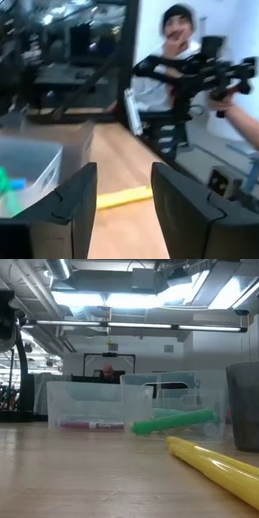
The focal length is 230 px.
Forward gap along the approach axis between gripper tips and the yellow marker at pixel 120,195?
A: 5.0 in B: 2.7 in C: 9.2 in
C

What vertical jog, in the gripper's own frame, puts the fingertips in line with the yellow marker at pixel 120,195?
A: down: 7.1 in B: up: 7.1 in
A

